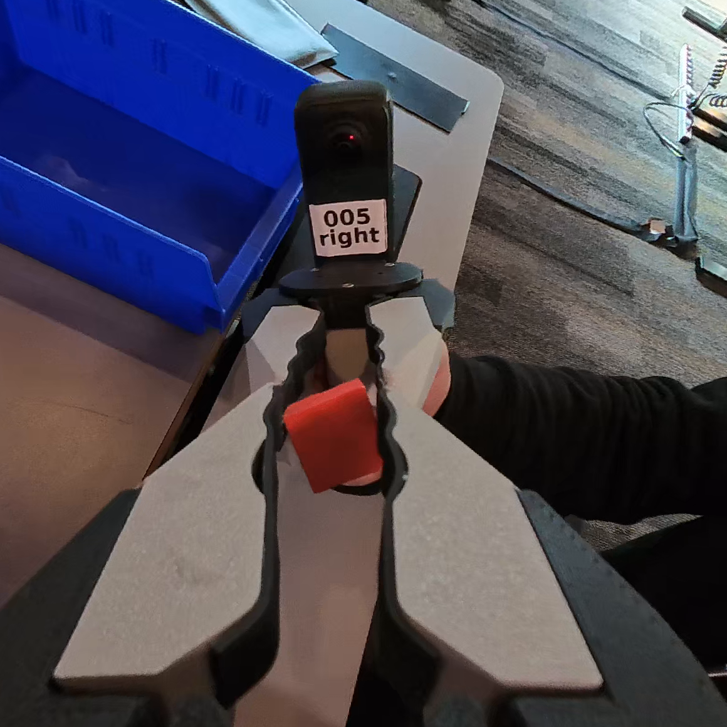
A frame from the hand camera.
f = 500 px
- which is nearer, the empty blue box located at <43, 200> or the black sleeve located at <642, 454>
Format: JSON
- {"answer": "empty blue box"}
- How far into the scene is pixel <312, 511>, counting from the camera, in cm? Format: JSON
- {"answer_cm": 35.0}
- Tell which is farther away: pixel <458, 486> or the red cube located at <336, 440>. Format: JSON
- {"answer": "red cube located at <336, 440>"}
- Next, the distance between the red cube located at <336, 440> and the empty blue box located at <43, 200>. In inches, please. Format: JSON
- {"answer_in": 11.1}
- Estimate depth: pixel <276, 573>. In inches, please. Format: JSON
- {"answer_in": 2.9}
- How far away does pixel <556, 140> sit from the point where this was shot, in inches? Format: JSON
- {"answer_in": 91.3}
